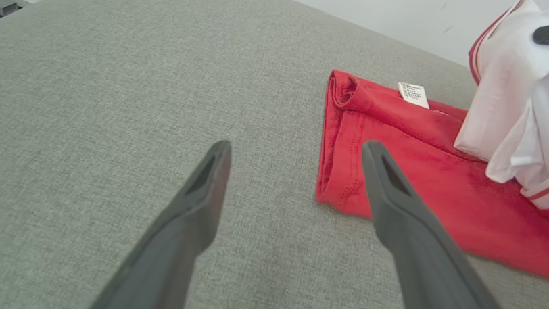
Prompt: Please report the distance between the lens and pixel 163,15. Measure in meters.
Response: 0.307 m

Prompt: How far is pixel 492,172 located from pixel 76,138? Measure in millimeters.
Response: 268 mm

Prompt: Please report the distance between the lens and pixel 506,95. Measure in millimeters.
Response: 200 mm

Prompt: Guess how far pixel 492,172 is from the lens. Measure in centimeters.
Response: 22.0 cm

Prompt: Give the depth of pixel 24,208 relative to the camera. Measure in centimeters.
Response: 17.0 cm

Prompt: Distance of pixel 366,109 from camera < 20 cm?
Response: no

